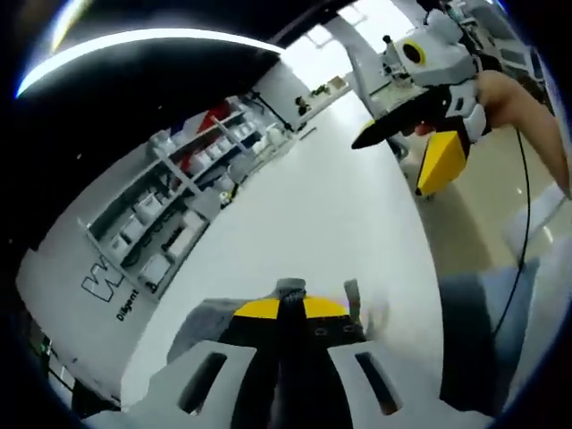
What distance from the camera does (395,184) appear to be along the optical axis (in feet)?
0.711

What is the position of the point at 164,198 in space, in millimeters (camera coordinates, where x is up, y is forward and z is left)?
(266, 2633, 2087)

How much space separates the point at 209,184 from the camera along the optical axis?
3461mm

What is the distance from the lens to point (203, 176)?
11.151 ft

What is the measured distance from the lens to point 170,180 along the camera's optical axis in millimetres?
2777

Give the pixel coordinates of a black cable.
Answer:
[527, 223]

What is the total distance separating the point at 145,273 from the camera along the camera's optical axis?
1.692 m

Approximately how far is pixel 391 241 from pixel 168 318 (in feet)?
2.292

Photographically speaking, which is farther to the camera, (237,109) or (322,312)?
(237,109)

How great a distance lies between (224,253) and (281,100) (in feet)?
19.809

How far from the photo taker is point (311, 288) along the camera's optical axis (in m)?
0.202

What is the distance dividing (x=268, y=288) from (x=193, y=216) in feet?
8.590

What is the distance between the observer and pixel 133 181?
1798mm

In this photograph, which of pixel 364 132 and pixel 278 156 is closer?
pixel 364 132

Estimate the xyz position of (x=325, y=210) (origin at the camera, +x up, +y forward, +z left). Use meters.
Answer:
(0.007, 0.300, -0.056)

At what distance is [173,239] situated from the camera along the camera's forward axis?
2.522 m

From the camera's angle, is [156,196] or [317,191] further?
[156,196]

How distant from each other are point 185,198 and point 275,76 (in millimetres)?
4625
